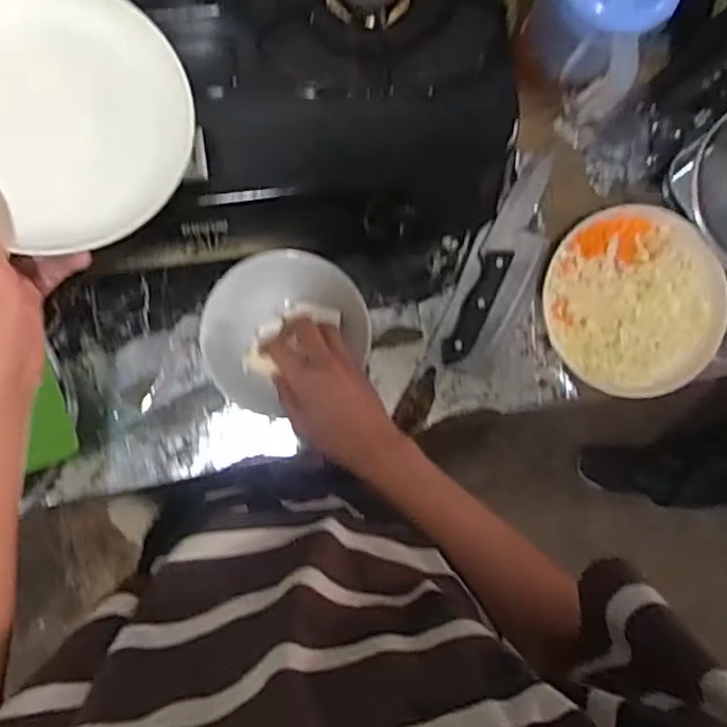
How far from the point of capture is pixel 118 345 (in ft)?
2.242

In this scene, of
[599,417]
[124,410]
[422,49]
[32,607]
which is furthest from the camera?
[599,417]

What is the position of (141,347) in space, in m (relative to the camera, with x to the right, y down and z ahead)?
(-0.225, -0.016, 0.683)

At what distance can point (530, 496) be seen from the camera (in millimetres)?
1702

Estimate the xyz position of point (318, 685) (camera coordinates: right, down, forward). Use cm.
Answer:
(-2.2, 15.5, 32.4)

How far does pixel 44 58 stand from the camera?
452mm

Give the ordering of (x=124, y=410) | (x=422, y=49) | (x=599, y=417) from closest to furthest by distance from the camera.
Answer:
(x=422, y=49) → (x=124, y=410) → (x=599, y=417)

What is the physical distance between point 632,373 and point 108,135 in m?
0.545

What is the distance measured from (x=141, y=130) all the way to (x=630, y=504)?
1525 mm

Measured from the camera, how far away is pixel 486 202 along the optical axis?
68.1 cm

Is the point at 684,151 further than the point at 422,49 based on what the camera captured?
Yes

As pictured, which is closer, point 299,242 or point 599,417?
point 299,242

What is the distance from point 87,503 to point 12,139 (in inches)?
48.01

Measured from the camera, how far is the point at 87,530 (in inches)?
58.89

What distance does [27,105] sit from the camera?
1.484 ft

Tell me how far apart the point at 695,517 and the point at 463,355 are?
1279mm

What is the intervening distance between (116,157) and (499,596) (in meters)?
0.429

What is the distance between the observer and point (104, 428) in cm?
67.8

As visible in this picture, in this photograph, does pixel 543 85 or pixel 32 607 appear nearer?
pixel 543 85

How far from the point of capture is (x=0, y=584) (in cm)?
42.0

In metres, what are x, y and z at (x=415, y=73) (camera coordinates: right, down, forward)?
(0.047, -0.264, 0.614)

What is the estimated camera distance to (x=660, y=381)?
719 millimetres

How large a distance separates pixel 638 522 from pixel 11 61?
1648 mm
